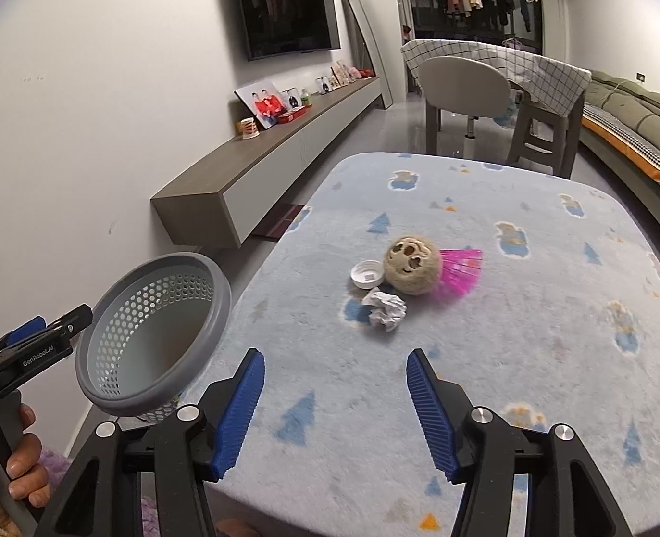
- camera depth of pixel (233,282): 41.7 inches
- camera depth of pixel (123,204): 29.6 inches
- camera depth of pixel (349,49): 97.0 inches
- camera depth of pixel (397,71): 113.8 inches
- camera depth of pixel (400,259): 12.4 inches
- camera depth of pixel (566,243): 14.0 inches
